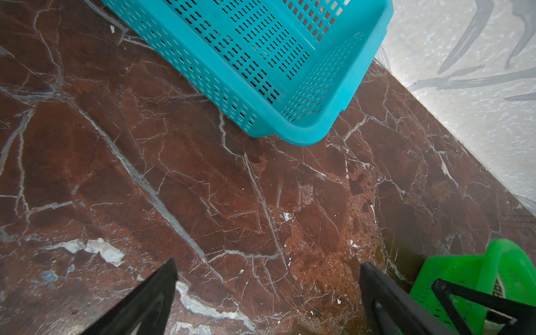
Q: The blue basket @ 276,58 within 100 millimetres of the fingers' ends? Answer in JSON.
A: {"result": false}
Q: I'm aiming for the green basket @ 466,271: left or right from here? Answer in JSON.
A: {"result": "right"}
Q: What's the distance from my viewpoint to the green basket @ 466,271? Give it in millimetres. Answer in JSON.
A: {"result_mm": 256}
